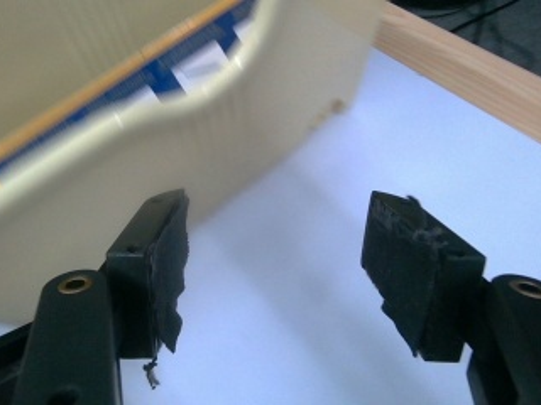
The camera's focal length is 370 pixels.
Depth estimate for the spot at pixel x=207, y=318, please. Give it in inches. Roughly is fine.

The estimated depth of the spot at pixel x=207, y=318 from the camera is 10 in.

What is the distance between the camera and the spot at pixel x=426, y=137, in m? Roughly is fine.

In camera coordinates, the spot at pixel x=426, y=137 has a depth of 0.34 m.

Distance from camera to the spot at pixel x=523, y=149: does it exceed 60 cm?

No.

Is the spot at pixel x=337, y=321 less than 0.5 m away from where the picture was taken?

Yes.

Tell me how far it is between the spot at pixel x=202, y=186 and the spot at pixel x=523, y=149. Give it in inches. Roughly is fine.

The straight-line distance between the spot at pixel x=202, y=186 and the spot at pixel x=523, y=149 is 11 in.

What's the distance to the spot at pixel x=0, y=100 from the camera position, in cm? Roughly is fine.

The spot at pixel x=0, y=100 has a depth from the camera of 26 cm.

